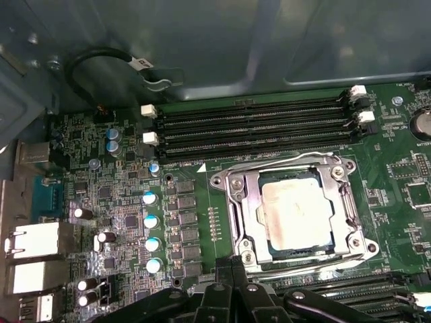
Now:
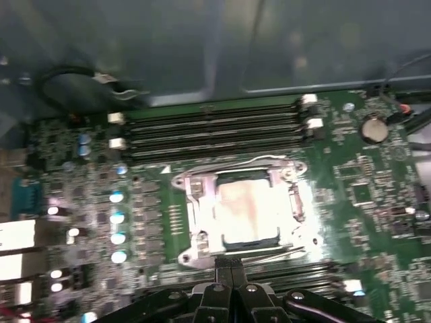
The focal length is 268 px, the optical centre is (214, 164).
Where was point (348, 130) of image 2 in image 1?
[398, 125]
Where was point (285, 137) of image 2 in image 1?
[331, 133]
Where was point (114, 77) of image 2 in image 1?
[150, 62]
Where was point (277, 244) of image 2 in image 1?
[332, 251]
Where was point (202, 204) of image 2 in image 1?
[244, 206]
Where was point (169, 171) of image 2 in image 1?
[205, 169]
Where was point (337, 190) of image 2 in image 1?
[392, 191]
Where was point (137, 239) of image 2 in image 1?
[172, 246]
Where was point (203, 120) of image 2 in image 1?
[242, 115]
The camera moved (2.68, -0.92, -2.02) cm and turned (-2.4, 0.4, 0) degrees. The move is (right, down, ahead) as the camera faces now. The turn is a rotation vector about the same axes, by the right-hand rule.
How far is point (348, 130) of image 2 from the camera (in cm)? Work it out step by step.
In image 1: (398, 125)
Lens distortion: small
With the camera's turn undone = (398, 125) rotated by (2.4, -0.4, 0) degrees = (397, 114)
Parallax in x = 397 - 348 = 49 px
Pixels from centre = 397 - 214 = 183 px
Depth = (focal length × move right - pixels from centre × move ahead) / parallax = (268 × 2.68 - 183 × (-2.02)) / 49 = (718.24 - (-369.66)) / 49 = 1087.9 / 49 = 22.2 cm
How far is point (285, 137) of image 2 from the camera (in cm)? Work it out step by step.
In image 1: (331, 133)
Lens distortion: small
With the camera's turn undone = (331, 133) rotated by (2.4, -0.4, 0) degrees = (329, 122)
Parallax in x = 329 - 285 = 44 px
Pixels from centre = 329 - 214 = 115 px
Depth = (focal length × move right - pixels from centre × move ahead) / parallax = (268 × 2.68 - 115 × (-2.02)) / 44 = (718.24 - (-232.3)) / 44 = 950.54 / 44 = 21.6 cm
